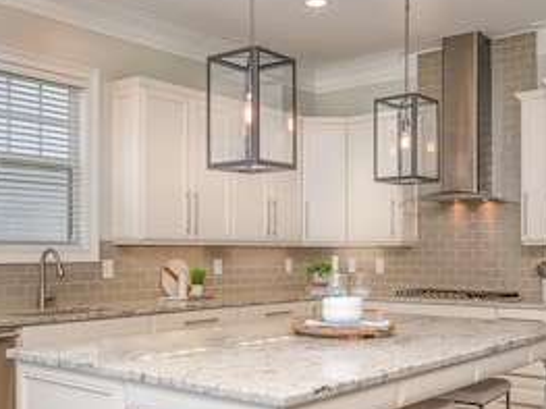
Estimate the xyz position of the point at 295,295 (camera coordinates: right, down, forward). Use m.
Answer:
(0.20, 0.79, 6.13)

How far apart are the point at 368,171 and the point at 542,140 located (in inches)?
58.3

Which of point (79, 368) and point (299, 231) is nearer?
point (79, 368)

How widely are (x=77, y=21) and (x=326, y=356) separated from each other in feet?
11.0

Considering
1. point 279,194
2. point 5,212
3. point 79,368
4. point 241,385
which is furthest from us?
point 279,194

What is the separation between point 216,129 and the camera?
11.0 feet

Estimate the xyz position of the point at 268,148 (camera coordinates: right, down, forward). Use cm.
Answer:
(-2, -23, 294)

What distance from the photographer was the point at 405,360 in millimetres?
2308

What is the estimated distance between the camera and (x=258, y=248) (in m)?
6.21

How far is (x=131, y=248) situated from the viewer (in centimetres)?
512

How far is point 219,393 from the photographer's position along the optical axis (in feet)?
6.13

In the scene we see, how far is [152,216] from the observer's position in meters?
5.00

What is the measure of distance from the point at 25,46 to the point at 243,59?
7.41ft

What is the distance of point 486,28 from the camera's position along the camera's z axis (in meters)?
5.46

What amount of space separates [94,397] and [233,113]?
1.35m

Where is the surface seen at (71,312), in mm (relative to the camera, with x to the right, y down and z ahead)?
(-1239, 670, 4404)

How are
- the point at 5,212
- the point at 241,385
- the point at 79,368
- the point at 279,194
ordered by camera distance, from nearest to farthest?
the point at 241,385
the point at 79,368
the point at 5,212
the point at 279,194

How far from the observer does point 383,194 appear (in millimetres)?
6053

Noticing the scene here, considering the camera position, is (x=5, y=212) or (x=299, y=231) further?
(x=299, y=231)

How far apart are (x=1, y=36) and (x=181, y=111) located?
1298 mm

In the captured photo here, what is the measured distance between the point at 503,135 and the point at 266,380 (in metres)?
4.18

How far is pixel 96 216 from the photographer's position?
485cm

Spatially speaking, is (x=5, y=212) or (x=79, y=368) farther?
(x=5, y=212)
